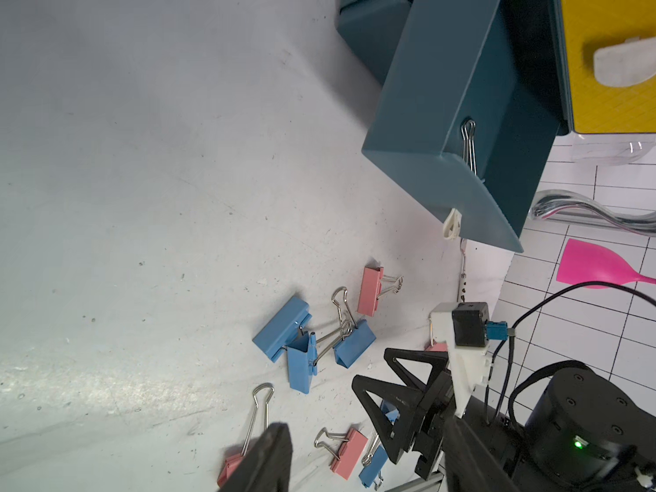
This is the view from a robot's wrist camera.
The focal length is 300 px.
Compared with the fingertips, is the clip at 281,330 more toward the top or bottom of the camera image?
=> Top.
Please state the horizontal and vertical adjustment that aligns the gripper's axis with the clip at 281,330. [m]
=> 0.07 m to the left, then 0.07 m down.
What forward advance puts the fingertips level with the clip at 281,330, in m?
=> 0.14 m.
